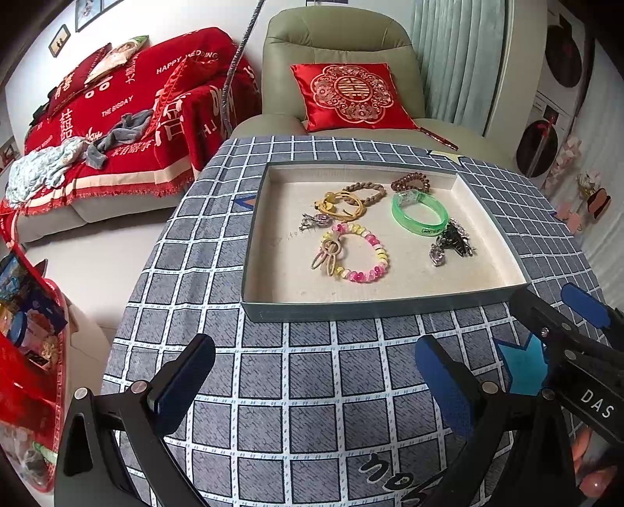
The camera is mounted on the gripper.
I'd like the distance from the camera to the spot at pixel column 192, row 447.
130 mm
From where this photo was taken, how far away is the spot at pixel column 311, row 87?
724 mm
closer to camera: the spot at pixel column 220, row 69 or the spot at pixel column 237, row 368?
The spot at pixel column 237, row 368
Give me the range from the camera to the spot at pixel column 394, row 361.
179 mm
